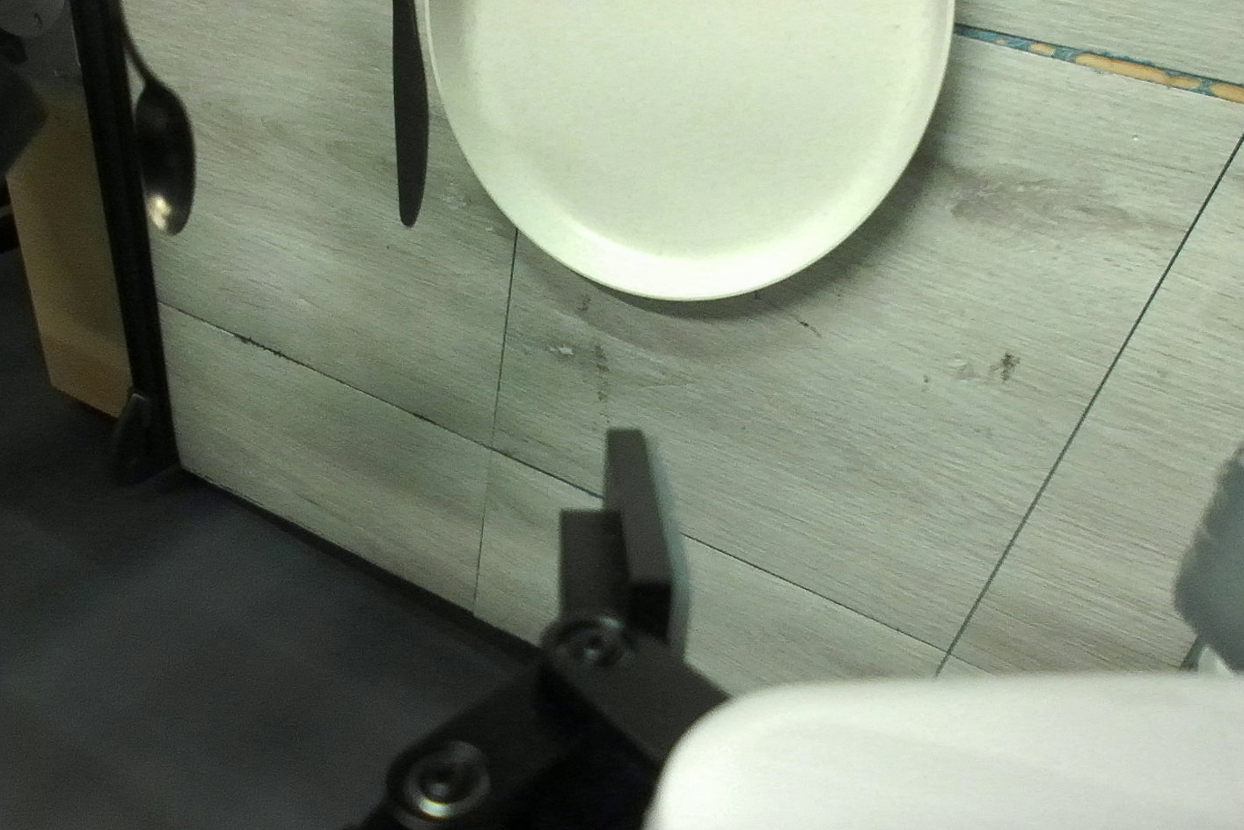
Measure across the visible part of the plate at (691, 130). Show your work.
Actual size: about 23.0 cm
Opposite edges: (462, 150), (914, 150)
Apparent size = 914 - 462 = 452 px
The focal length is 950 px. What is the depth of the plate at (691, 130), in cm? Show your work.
Distance = focal length * actual size / apparent size = 950 * 23.0 / 452 = 48.3 cm
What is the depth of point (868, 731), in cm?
7.7
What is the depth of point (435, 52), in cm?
49.0
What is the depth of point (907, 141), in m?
0.408
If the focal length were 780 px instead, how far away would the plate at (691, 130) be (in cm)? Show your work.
Distance = focal length * actual size / apparent size = 780 * 23.0 / 452 = 39.7 cm
